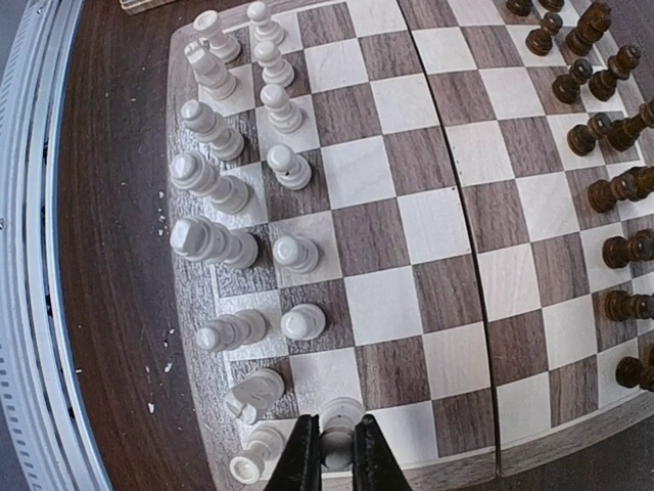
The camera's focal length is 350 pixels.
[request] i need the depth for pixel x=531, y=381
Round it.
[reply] 13 centimeters from the camera.
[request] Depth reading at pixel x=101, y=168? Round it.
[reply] Roughly 20 centimeters.
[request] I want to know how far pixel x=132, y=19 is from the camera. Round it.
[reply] The depth is 22 centimeters.
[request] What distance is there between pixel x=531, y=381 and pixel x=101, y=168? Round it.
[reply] Around 29 centimeters, point to point.
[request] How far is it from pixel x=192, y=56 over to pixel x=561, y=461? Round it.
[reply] Somewhere around 29 centimeters.
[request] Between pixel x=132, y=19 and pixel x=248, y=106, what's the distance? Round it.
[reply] Somewhere around 19 centimeters.
